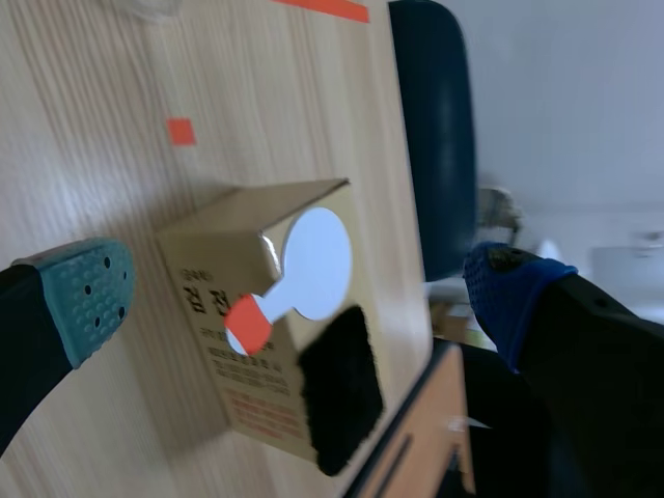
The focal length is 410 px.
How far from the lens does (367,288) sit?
1.009 ft

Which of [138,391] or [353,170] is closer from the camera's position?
[138,391]

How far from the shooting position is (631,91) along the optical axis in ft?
4.81

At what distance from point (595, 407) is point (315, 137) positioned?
14.82 inches

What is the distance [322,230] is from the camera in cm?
25.5

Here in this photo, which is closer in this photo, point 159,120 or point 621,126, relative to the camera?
point 159,120

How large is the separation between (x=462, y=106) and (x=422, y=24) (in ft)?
0.44

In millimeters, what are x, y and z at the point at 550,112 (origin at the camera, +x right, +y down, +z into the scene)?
(878, -555, 1664)

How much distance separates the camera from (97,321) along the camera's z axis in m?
0.09

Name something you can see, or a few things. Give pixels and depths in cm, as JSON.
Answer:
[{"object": "paddle", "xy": [312, 261], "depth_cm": 24.9}]

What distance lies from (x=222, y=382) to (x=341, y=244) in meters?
0.15

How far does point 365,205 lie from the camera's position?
50.1 cm

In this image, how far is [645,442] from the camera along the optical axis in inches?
2.46

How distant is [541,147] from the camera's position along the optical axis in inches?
75.14

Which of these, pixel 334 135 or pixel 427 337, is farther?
pixel 427 337

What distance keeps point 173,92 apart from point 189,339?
0.18 metres

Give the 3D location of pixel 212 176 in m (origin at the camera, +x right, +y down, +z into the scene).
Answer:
(-0.097, -0.054, 0.312)

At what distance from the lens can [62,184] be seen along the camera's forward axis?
0.23 metres
